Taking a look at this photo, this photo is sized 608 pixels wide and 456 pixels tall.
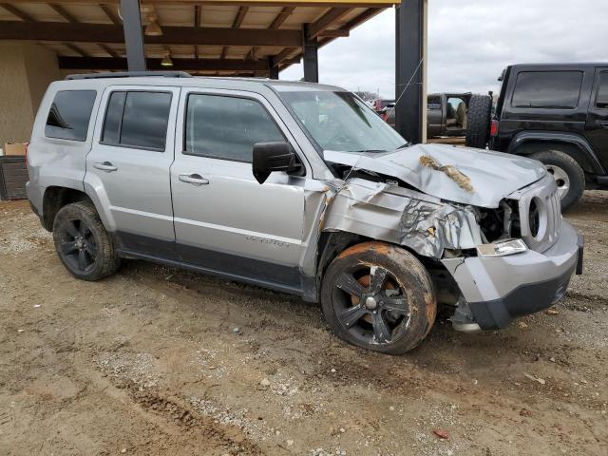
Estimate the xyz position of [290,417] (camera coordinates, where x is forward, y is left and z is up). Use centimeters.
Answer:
(271, 8, -107)

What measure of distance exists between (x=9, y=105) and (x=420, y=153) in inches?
460

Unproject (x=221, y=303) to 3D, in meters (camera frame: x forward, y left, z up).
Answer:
(4.23, 0.72, -0.66)

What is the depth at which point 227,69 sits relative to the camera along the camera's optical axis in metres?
17.3

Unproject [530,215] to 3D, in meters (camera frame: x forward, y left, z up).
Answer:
(3.21, -1.51, 0.09)

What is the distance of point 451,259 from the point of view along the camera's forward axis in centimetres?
290

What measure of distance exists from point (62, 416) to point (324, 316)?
6.29 feet

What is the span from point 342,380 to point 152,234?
6.92 ft

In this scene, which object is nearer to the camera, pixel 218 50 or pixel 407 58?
pixel 407 58

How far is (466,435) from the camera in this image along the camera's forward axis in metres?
2.55

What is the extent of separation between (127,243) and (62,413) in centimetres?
191

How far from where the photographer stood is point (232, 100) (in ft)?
12.2

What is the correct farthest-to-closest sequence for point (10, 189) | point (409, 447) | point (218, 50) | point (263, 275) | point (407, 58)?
point (218, 50) > point (10, 189) > point (407, 58) > point (263, 275) > point (409, 447)

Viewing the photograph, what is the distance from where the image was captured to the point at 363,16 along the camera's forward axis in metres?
10.1

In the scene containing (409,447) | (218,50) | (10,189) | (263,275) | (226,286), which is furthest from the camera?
(218,50)

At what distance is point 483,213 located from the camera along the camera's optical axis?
305 cm

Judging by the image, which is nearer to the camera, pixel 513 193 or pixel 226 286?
pixel 513 193

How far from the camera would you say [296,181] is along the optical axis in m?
3.33

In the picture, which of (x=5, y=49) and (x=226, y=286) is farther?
(x=5, y=49)

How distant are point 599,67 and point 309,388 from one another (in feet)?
21.9

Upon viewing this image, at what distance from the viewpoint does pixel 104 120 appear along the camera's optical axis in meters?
4.37

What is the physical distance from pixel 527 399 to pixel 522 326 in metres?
0.99

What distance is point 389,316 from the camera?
129 inches
